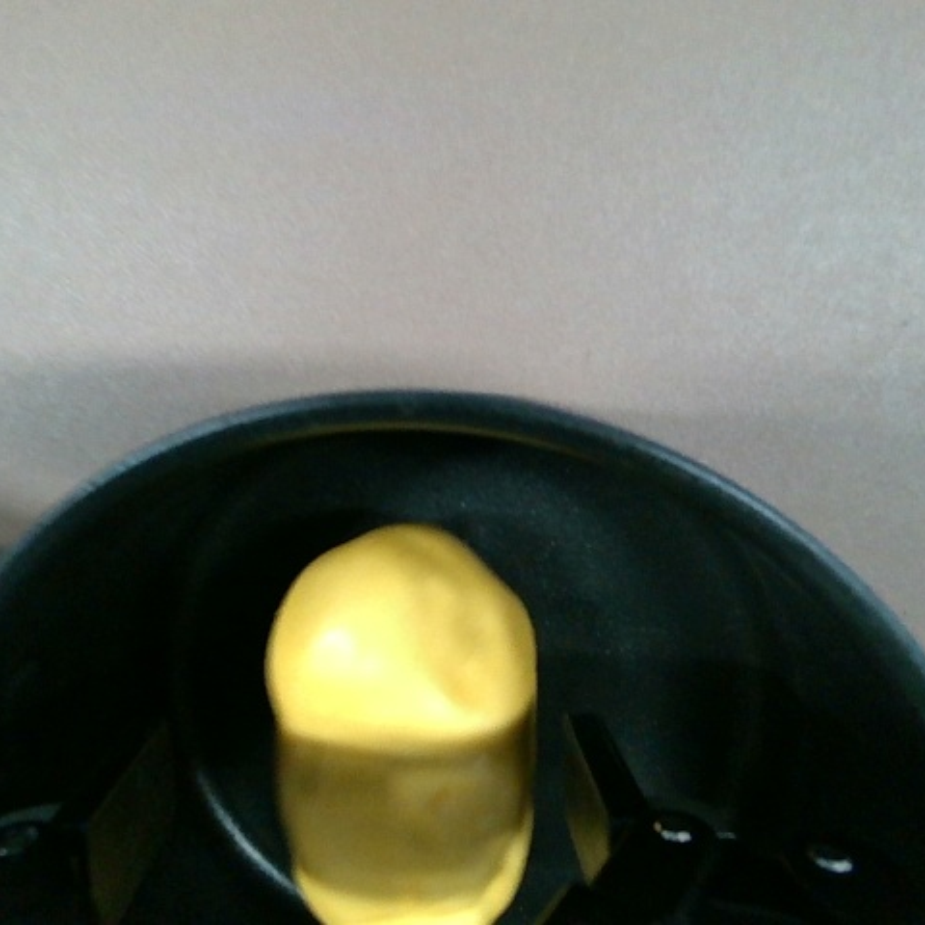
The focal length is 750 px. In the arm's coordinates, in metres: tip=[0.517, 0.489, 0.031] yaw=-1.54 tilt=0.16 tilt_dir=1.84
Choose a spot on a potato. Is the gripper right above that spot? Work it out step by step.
Potato: pixel (403, 706)
Going straight down, the gripper lands at: (368, 737)
Offset right in the picture ≈ 0.013 m
Offset up in the picture ≈ 0.022 m
Picture right, in the arm's axes = (cos(yaw), sin(yaw)) = (cos(-1.54), sin(-1.54)) = (0.031, -1.000)
Picture up, in the arm's axes = (-sin(yaw), cos(yaw)) = (1.000, 0.031)
Move = offset right × picture right + offset up × picture up = 0.013 × (0.031, -1.000) + 0.022 × (1.000, 0.031) = (0.022, -0.012) m
New position = tip + move = (0.517, 0.489) + (0.022, -0.012) = (0.539, 0.477) m
Length of the move = √(0.022² + (-0.012)²) = 0.025 m
Lined up (within 0.02 m)? 0.025 ≥ 0.02, so no
